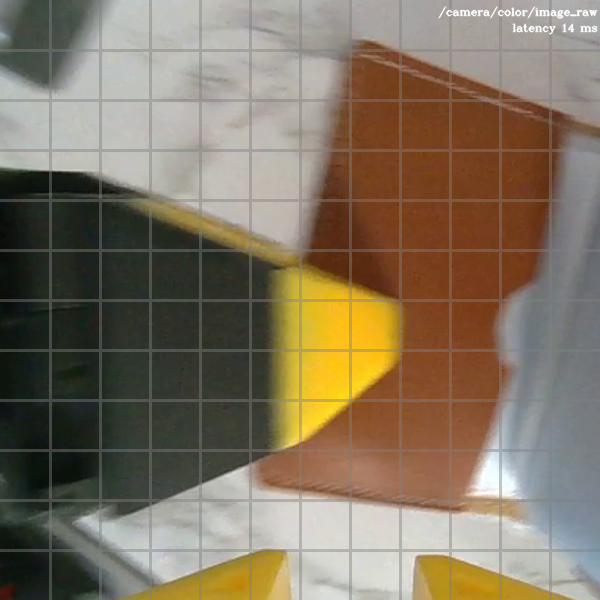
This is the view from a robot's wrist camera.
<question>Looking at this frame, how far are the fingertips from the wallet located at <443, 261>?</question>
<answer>0.089 m</answer>
